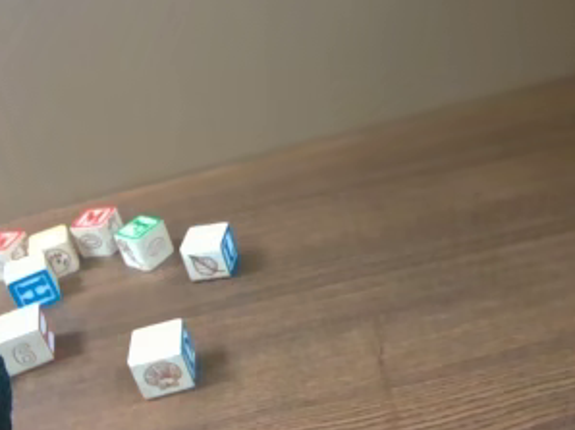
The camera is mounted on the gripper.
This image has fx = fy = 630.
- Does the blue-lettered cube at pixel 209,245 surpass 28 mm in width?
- yes
